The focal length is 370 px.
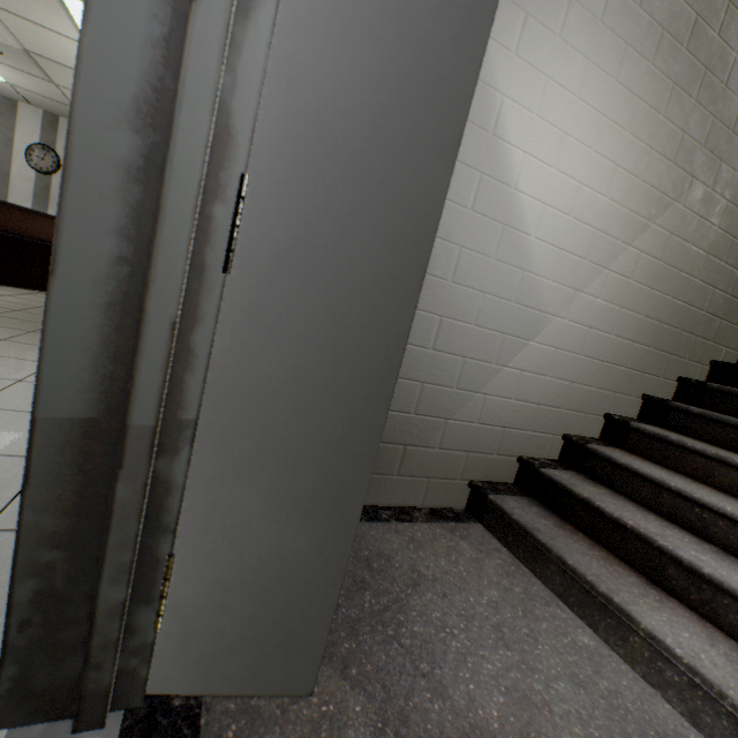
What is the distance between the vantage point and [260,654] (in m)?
0.84

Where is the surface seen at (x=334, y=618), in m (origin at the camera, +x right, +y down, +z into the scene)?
(-0.11, 0.77, 1.14)

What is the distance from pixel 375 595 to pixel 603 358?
1908mm

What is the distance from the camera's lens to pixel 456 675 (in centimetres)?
105

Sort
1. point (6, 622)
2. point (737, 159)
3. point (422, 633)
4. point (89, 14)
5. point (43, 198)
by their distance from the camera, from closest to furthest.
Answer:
point (89, 14) → point (6, 622) → point (422, 633) → point (737, 159) → point (43, 198)

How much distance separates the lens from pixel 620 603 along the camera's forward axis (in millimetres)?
1291

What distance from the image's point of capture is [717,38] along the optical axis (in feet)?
6.57

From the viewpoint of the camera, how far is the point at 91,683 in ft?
2.34

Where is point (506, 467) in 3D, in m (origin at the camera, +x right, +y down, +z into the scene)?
(0.81, 0.58, 2.16)

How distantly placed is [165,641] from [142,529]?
0.94 ft

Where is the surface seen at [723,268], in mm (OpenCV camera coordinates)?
(2370, -675, 2467)

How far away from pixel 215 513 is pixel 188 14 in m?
0.86

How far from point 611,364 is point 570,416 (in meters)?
0.42

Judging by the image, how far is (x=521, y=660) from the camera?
3.82 ft

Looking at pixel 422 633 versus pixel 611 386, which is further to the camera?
pixel 611 386

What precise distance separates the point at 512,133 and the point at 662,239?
1238 mm

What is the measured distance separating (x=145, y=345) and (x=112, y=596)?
0.48 m

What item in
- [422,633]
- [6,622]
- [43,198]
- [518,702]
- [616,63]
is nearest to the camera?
[6,622]

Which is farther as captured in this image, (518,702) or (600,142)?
(600,142)

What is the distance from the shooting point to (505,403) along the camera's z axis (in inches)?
80.5

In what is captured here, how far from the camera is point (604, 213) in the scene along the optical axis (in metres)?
2.00

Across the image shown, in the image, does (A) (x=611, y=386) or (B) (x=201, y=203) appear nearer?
(B) (x=201, y=203)

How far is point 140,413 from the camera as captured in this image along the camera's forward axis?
0.64 meters
